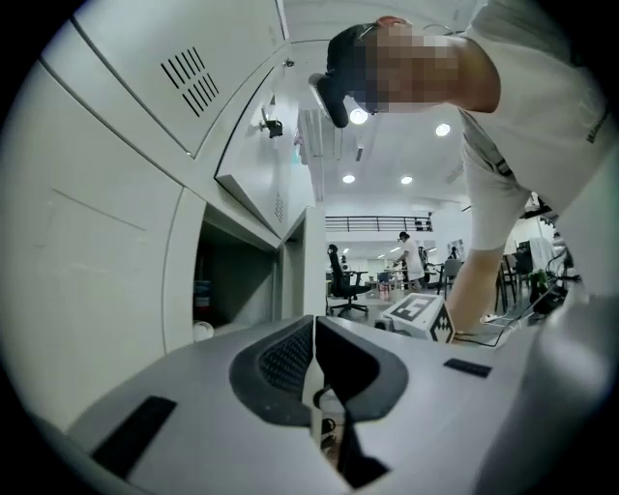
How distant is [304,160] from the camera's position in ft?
15.42

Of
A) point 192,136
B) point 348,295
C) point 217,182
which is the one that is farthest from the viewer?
point 348,295

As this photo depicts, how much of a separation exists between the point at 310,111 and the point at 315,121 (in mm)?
346

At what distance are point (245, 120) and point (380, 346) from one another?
0.931ft

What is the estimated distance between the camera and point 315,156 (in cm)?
480.0

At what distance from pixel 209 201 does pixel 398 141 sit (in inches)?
244.19

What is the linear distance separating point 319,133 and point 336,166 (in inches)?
73.03

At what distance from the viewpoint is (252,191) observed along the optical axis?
0.647ft

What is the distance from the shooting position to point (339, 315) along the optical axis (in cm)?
201.7

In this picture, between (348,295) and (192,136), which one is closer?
(192,136)

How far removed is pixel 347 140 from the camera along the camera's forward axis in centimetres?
436.6

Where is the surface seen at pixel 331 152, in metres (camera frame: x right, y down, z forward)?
(0.764, -3.546, 4.914)

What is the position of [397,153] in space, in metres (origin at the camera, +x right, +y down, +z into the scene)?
(3.246, -3.520, 4.492)

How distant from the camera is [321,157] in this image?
480.8cm

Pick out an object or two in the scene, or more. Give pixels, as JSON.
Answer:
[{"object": "distant person", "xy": [411, 255]}]

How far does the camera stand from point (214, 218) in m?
0.16

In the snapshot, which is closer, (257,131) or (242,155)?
(242,155)

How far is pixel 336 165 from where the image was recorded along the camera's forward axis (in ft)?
18.15
